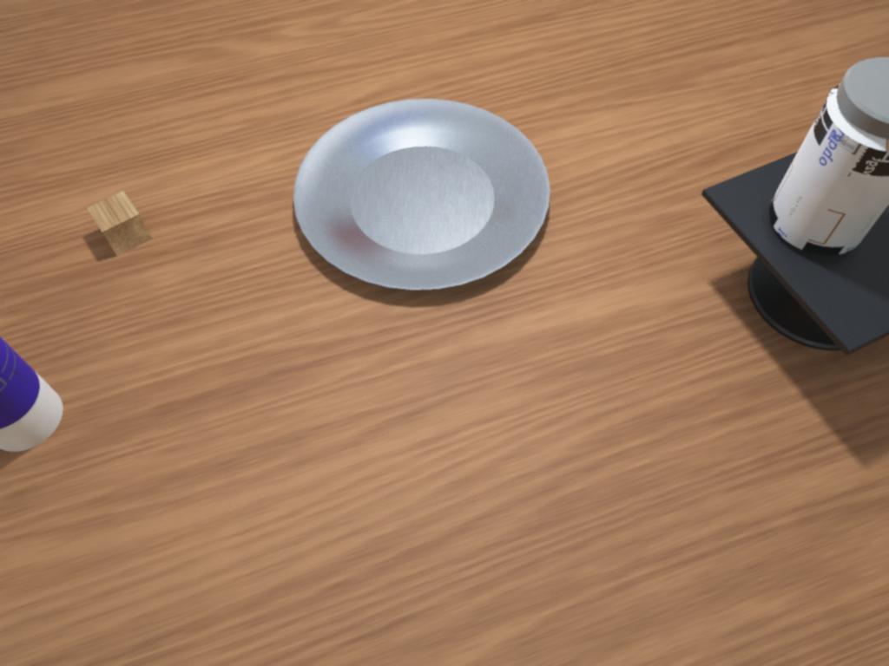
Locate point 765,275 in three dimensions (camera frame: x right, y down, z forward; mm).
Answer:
(291, -52, 666)

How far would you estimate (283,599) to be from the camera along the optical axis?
0.53 meters

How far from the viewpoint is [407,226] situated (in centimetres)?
70.5

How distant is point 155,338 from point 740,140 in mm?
613

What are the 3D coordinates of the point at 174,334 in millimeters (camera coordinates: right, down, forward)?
(-239, 1, 647)

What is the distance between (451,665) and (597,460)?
0.19m

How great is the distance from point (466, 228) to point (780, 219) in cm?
27.6

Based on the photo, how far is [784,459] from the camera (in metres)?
0.58

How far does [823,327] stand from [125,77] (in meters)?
0.76

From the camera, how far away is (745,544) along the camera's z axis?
54.5 centimetres

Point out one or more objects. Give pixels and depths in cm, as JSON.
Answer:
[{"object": "plate", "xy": [421, 193], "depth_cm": 72.7}]

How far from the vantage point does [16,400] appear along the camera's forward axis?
54.7 cm

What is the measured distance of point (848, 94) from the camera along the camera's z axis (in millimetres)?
465

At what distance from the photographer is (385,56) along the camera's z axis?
844 mm

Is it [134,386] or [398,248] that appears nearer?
[134,386]

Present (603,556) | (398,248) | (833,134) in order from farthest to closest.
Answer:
(398,248) → (603,556) → (833,134)

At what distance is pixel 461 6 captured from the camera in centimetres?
89.3

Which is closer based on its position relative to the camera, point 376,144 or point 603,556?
point 603,556
